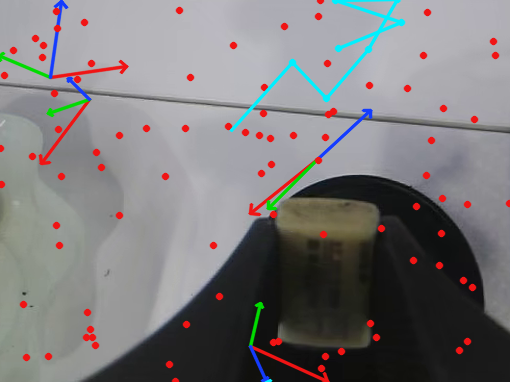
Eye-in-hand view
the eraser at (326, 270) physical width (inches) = 0.7
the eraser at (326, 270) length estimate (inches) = 1.3
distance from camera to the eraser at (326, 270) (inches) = 4.3
